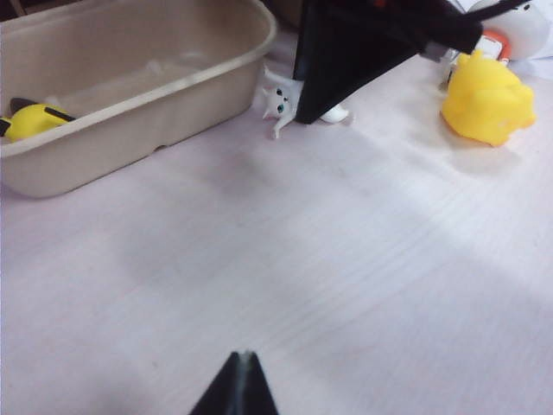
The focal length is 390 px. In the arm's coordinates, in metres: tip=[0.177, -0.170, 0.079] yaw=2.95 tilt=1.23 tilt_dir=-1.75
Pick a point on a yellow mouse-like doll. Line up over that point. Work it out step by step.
Yellow mouse-like doll: at (30, 122)
Where the gripper would land: below the image
Gap right in the image ≈ -0.120 m
Gap up in the image ≈ 0.127 m
Image right, in the arm's axes = (cos(yaw), sin(yaw)) = (cos(2.95), sin(2.95)) = (-0.982, 0.190)
Image up, in the arm's axes = (-sin(yaw), cos(yaw)) = (-0.190, -0.982)
Move = gap right × image right + gap up × image up = -0.120 × (-0.982, 0.190) + 0.127 × (-0.190, -0.982) = (0.094, -0.148) m
Target = tip + move = (0.177, -0.170) + (0.094, -0.148) = (0.271, -0.318) m
Distance to move = √(0.094² + (-0.148)²) = 0.175 m
Lined up before moving (within 0.02 m)? 0.175 ≥ 0.02, so no
